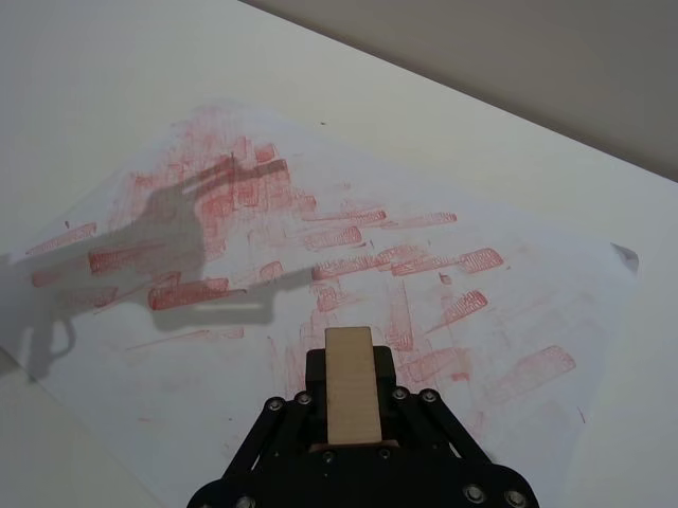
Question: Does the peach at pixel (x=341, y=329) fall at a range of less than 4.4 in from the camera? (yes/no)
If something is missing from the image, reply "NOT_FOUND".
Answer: NOT_FOUND

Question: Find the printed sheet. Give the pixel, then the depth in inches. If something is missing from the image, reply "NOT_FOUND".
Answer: (x=371, y=234), 9.1 in

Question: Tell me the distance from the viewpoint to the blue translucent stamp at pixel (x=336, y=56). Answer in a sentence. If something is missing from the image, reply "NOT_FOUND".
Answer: NOT_FOUND

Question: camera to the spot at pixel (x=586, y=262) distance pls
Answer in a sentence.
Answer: The image puts the spot at pixel (x=586, y=262) at a depth of 8.3 in.

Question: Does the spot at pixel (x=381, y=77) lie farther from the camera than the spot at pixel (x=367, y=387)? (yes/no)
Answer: Yes

